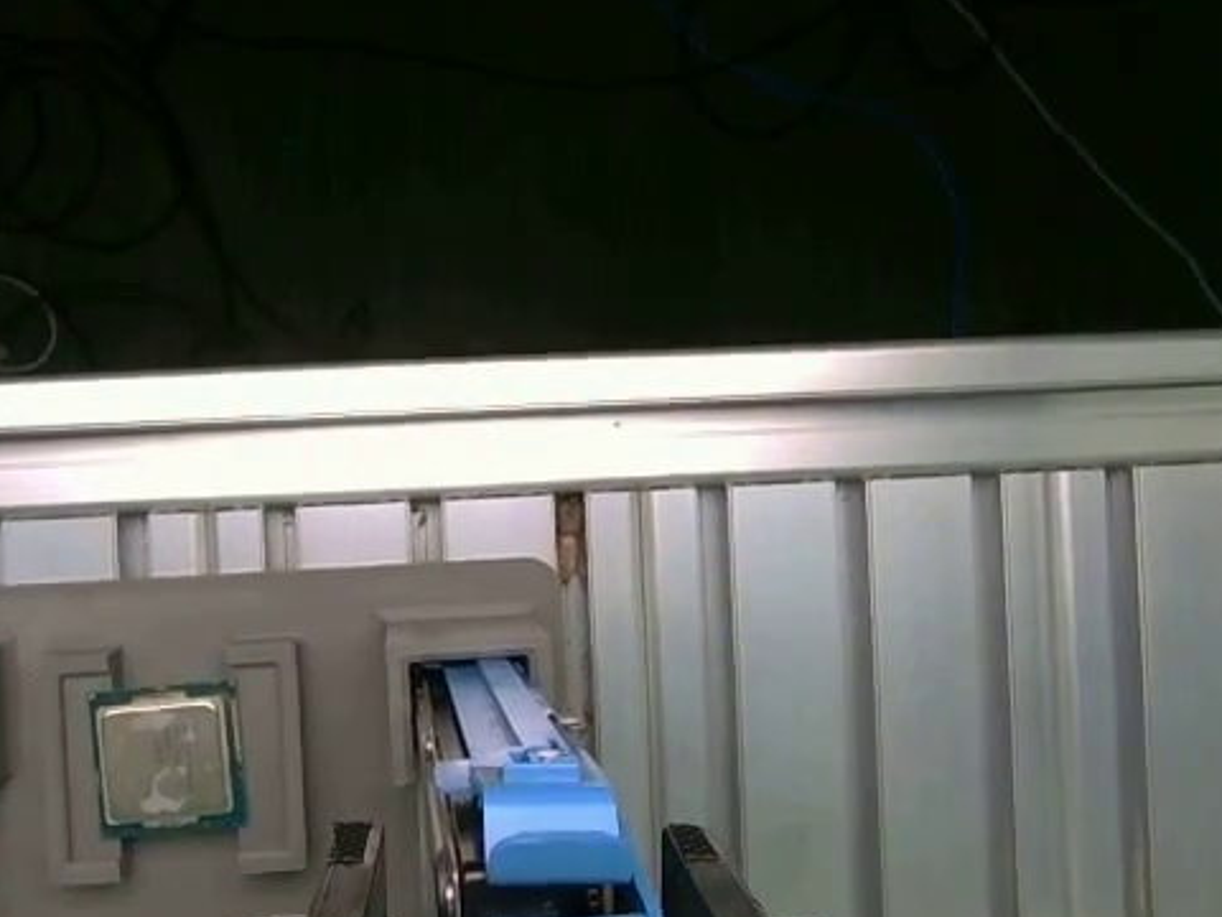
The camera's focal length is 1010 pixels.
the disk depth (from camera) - 12.5 cm.
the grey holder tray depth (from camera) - 26.1 cm.
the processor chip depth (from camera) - 25.3 cm.
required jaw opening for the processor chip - 3.7 cm.
